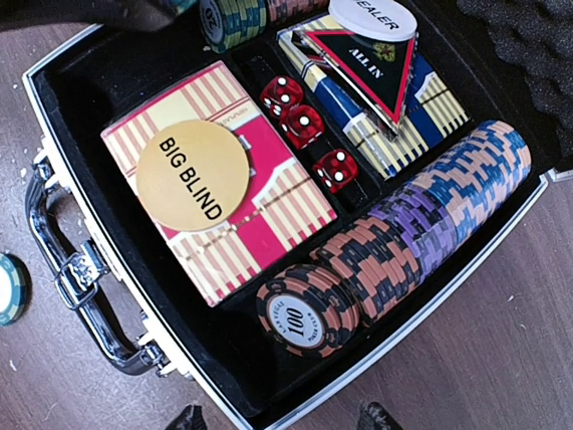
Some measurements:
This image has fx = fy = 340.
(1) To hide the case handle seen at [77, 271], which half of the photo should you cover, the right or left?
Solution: left
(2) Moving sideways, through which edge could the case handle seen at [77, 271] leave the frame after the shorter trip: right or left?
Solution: left
